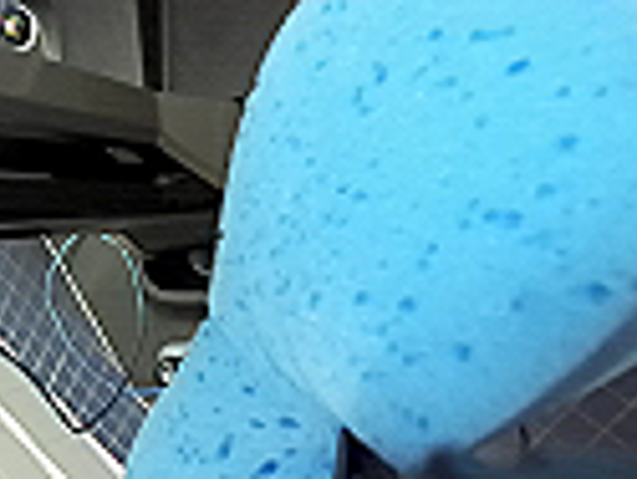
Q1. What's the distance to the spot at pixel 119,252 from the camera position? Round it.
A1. 48 centimetres, roughly.

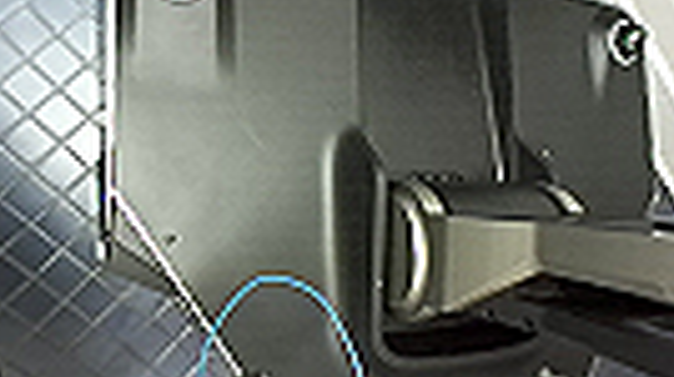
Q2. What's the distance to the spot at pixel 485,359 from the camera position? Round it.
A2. 43 centimetres, roughly.

